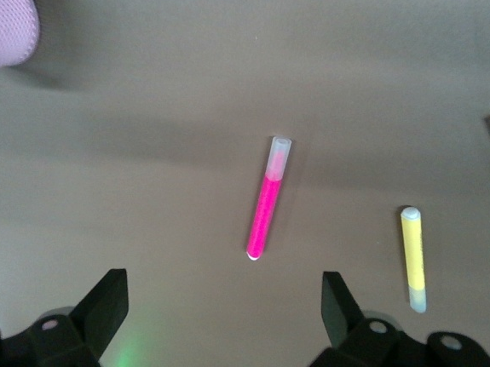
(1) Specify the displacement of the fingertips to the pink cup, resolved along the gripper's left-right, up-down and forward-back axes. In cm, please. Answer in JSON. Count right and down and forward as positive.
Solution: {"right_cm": -16.2, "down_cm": -15.3, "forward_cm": 8.5}
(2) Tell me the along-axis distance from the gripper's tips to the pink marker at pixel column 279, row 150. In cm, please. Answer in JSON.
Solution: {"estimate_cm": 11.4}
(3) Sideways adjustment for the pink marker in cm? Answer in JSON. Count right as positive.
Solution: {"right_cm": 3.9}
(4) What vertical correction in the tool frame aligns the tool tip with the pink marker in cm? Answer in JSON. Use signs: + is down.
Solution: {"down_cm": -6.6}
